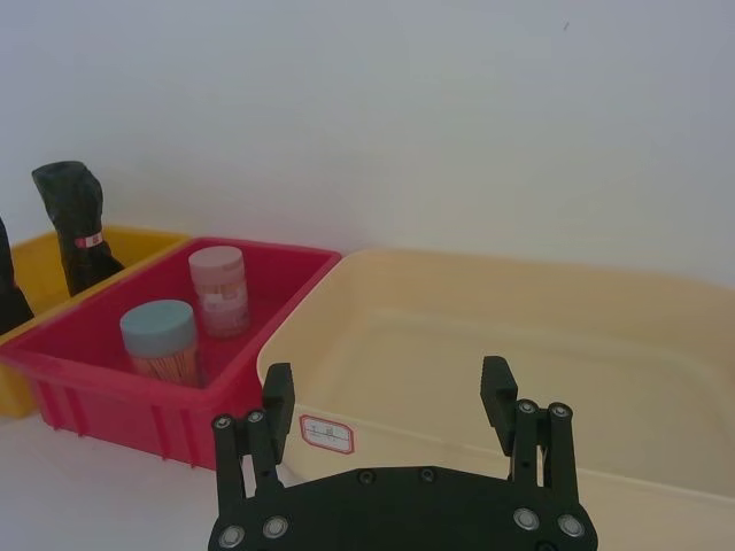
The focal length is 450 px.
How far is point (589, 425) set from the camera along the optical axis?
0.345 m

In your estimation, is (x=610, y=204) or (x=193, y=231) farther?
(x=193, y=231)

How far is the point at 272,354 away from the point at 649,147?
0.344 metres

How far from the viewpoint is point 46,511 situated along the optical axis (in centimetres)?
28.2

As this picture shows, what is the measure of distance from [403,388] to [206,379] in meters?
0.171

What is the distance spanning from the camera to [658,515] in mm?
201

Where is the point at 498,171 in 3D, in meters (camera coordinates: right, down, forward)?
(0.118, -0.095, 0.410)

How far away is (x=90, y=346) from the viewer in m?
0.373

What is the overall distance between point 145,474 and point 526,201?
377mm

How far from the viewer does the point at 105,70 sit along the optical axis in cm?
46.8

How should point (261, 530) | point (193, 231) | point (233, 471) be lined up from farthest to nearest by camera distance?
point (193, 231) > point (233, 471) > point (261, 530)

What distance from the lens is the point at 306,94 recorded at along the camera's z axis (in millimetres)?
426

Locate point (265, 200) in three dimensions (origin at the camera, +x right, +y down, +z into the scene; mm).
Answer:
(-111, -80, 482)

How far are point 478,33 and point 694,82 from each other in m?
0.170

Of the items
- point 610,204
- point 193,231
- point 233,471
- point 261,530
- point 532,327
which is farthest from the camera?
point 193,231

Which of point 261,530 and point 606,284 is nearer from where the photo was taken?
point 261,530

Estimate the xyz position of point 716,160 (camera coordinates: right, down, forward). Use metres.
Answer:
(0.280, -0.093, 0.361)

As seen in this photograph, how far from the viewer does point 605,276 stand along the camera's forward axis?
411 mm

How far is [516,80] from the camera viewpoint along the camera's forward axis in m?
0.377

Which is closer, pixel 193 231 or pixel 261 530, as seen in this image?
pixel 261 530

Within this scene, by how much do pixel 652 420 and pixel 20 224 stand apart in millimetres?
743

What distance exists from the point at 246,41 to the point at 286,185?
138 mm

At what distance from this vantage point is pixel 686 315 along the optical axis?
399 millimetres
